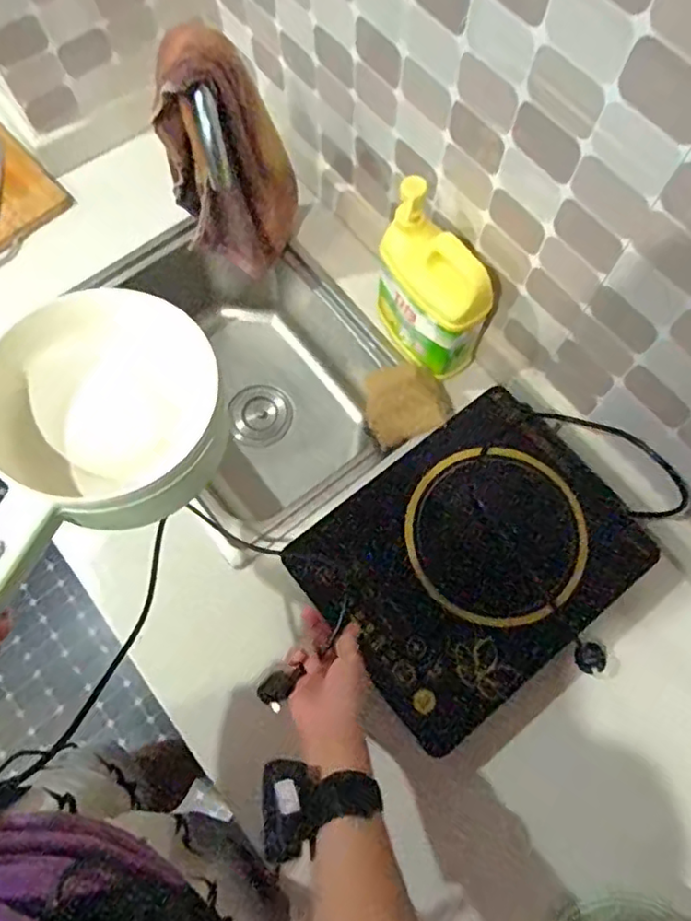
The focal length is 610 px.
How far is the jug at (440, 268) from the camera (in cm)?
71.2
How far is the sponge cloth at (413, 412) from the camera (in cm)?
74.9
